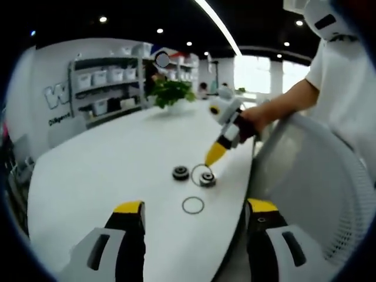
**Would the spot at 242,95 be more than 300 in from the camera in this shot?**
No.

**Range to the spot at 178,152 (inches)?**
The distance between the lens and the spot at 178,152 is 16.9 in.

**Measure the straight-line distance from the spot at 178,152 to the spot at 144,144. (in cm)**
The actual distance between the spot at 178,152 and the spot at 144,144 is close to 17.4 cm.

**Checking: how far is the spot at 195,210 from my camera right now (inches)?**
Measured from the camera, the spot at 195,210 is 8.6 in away.

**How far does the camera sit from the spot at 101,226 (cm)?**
The camera sees the spot at 101,226 at a depth of 15.8 cm.

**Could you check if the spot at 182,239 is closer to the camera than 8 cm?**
No.

